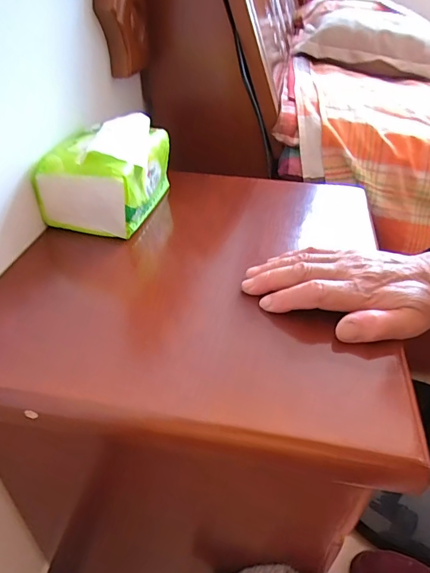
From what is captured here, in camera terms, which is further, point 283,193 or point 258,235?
point 283,193

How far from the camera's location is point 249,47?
0.603 metres

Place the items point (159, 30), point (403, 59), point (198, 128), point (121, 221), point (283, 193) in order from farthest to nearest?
point (403, 59) > point (198, 128) > point (159, 30) > point (283, 193) > point (121, 221)

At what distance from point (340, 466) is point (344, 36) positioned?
106.7cm

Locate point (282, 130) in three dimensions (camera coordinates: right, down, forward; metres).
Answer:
(0.102, -0.236, 0.637)

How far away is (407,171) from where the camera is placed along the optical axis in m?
0.633

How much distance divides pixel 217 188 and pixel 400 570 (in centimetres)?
59.6

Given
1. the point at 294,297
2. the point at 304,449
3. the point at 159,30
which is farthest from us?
the point at 159,30

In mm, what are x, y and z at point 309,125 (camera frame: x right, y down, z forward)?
(143, -242, 634)

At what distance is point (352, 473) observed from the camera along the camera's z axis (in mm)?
257

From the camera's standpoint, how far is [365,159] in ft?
2.096

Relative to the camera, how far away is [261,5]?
2.814ft

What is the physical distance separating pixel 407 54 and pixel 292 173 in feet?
2.063

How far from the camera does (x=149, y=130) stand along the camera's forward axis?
457 millimetres

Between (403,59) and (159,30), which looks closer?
(159,30)

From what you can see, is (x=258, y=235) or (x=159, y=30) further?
(x=159, y=30)

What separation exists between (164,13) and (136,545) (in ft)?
2.844

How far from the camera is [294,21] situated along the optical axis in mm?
1503

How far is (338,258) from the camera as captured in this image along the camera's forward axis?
356 mm

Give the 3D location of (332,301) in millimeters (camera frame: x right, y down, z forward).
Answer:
(90, 11, 322)

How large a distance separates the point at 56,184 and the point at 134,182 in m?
0.073

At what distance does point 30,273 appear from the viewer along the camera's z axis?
0.380 meters

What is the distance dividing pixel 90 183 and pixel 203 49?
0.428 m
